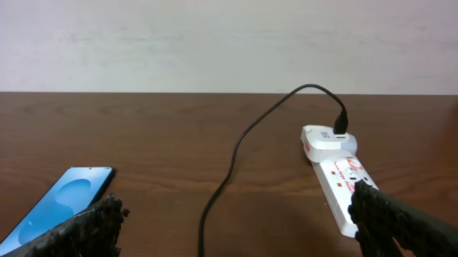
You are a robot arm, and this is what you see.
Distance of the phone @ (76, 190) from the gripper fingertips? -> approx. 31.1 cm
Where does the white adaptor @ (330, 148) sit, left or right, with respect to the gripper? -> right
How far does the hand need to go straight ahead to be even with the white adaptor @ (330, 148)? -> approx. 21.3 cm
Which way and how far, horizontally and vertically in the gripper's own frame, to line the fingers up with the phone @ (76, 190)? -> left by 20.9 cm, then down by 14.1 cm
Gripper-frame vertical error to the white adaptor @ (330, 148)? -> down by 9.1 cm
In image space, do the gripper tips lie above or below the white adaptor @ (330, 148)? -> below
